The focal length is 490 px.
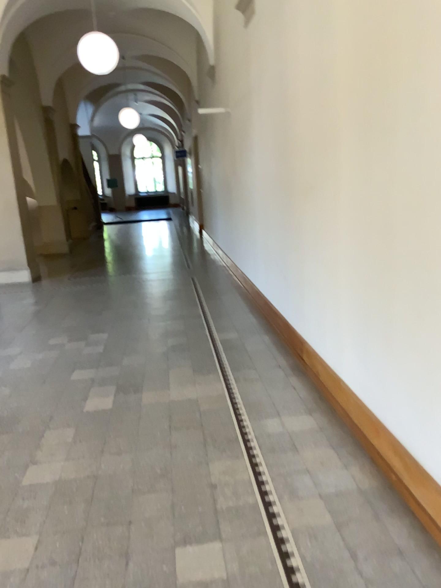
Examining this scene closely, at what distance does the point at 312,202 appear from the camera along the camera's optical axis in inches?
130

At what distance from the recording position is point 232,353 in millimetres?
4137

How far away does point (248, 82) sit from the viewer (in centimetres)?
484

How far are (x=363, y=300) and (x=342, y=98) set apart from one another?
42.9 inches

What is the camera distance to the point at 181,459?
2670 millimetres

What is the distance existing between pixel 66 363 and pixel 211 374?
1.34 metres

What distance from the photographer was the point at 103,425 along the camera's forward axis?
10.2 ft

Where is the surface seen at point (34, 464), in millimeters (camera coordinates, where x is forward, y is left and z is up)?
(2711, 1031, -983)

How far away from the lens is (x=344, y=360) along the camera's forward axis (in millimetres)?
2986

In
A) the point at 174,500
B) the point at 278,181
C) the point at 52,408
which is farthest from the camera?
the point at 278,181

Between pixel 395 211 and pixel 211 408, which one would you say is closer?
pixel 395 211

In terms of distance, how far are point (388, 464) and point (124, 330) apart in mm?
3180

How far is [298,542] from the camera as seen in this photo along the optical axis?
201 centimetres

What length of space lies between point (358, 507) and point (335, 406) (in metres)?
0.91

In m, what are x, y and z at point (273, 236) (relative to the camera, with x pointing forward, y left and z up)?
(4.53, -0.50, 0.47)

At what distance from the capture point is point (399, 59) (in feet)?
6.53

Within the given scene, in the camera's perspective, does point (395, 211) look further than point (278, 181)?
No

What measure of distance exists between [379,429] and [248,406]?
0.95 m

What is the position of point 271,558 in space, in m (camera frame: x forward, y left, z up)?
(1.94, -0.21, -1.08)

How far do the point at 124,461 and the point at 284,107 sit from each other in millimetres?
2752

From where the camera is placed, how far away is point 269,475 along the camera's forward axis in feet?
8.07

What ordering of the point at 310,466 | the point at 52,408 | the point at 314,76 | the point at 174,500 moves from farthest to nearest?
the point at 52,408 > the point at 314,76 > the point at 310,466 > the point at 174,500

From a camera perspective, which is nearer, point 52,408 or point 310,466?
point 310,466
